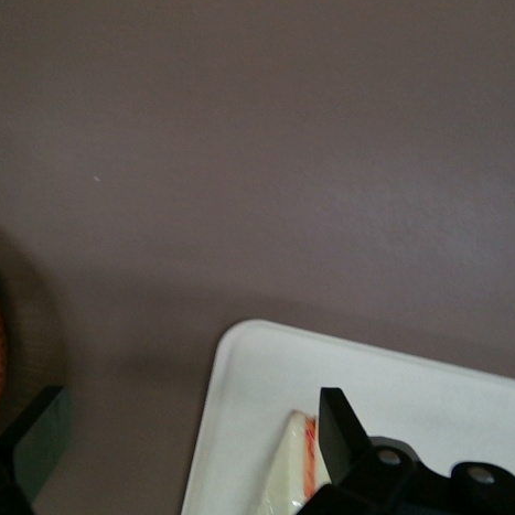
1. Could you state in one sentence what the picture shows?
The picture shows the dark jaws of a gripper above a greyish-brown surface, close to a white tray holding a pale item with an orange-red stripe.
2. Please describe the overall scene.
A plain greyish-brown surface fills most of the view, with a white, round-cornered tray at the lower right. A pale item with an orange-red stripe, apparently in a shiny wrapping, rests on the tray. Dark gripper jaws enter from the bottom edge, and part of an orange object is visible at the left edge.
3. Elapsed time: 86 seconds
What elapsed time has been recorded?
The recorded elapsed time is 86 seconds.
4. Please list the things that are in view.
Pale tray, wrapped item, gripper jaws, surface, partial orange object
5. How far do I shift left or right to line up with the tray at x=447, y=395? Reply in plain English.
18.7 centimetres to the right to line up with the tray at x=447, y=395.
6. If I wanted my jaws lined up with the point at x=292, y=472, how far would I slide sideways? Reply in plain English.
Should be 6.5 centimetres to the right.
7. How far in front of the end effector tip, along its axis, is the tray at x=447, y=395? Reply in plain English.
16.3 centimetres from the fingertips.
